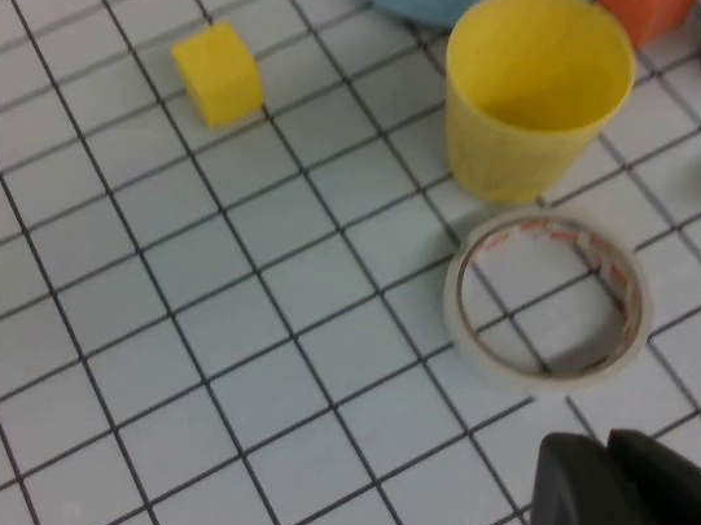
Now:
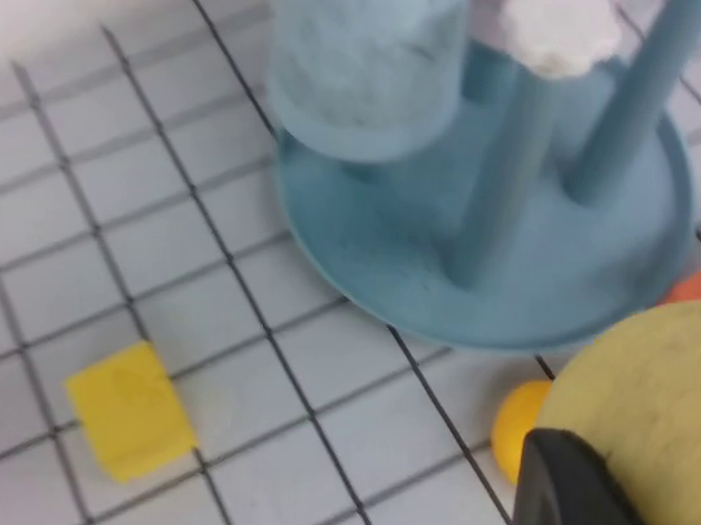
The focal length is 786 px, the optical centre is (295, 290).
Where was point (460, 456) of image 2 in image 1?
hidden
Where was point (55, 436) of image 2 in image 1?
[162, 103]
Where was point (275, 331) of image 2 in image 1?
[317, 29]
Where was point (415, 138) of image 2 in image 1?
out of view
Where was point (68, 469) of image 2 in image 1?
[173, 122]
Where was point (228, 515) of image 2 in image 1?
[289, 145]
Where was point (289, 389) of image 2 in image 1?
[329, 66]
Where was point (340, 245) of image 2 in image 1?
out of view
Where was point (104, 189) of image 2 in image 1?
out of view
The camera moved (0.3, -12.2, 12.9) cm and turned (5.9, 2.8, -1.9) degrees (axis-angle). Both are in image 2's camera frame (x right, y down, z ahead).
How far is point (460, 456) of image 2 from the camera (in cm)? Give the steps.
Match in image 1: hidden, so can't triangulate
Depth ≈ 31.6 cm
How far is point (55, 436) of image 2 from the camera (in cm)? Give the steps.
Match in image 1: (162, 103)
Lens distortion: small
With the camera's turn undone = (162, 103) rotated by (-5.9, -2.8, 1.9) degrees = (130, 181)
Shift in y = 181 − 436 = -255 px
Pixels from centre = 181 − 290 = -109 px
Depth = (focal length × move down − pixels from centre × move ahead) / shift = (786 × (-12.2) − (-109) × 12.9) / (-255) = (-9589.2 − (-1406.1)) / (-255) = -8183.1 / (-255) = 32.1 cm
